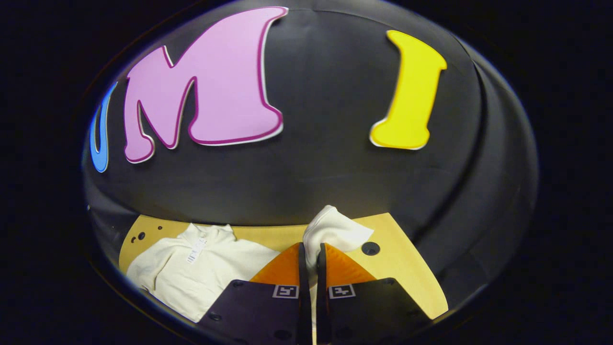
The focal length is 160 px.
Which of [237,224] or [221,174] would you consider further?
[237,224]

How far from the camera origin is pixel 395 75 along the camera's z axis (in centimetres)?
28.4

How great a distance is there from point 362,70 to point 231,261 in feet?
2.665

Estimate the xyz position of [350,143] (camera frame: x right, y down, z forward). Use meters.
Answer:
(0.127, -0.107, 0.425)

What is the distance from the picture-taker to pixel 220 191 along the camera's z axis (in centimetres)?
46.1

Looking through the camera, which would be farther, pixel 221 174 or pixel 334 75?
pixel 221 174

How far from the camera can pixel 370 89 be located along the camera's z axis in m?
0.322

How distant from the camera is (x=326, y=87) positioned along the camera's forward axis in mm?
310

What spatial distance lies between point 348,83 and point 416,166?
43.8 cm

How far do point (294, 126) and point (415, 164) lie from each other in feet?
1.581

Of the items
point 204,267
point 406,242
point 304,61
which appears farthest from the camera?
point 406,242

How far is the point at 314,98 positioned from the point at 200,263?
746mm

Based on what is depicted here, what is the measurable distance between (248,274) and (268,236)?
0.219 metres

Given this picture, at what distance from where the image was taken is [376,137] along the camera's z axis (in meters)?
0.408

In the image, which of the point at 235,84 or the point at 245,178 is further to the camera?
the point at 245,178

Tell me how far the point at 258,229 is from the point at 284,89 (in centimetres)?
61.5

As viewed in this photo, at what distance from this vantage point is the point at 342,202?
1.953 feet

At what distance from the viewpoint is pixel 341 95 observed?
1.072 ft

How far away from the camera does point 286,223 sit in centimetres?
62.8

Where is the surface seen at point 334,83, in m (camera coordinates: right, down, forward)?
(0.068, -0.257, 0.305)

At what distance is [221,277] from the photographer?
36.7 cm

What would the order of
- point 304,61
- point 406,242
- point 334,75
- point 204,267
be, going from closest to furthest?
point 304,61
point 334,75
point 204,267
point 406,242

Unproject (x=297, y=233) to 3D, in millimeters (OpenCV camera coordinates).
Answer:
(-41, 276, 615)
